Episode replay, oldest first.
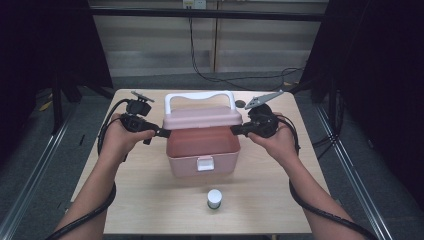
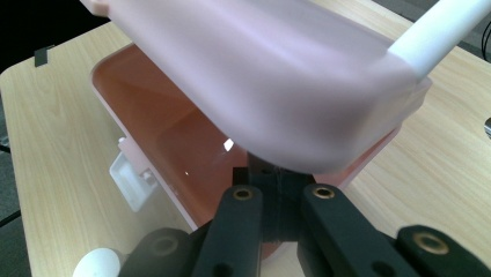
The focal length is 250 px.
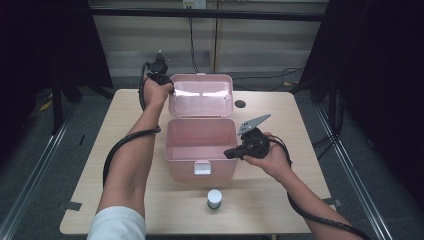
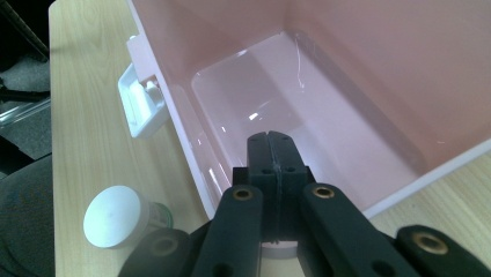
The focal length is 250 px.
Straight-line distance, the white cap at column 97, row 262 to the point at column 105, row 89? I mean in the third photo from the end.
approx 15.0 centimeters

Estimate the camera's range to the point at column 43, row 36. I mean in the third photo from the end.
Somewhere near 77.2 centimeters.

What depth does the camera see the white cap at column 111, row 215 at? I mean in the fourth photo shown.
Close to 16.5 centimeters.

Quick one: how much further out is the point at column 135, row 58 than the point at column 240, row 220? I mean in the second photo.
By about 17.9 centimeters.

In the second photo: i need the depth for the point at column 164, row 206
Close to 28.2 centimeters.

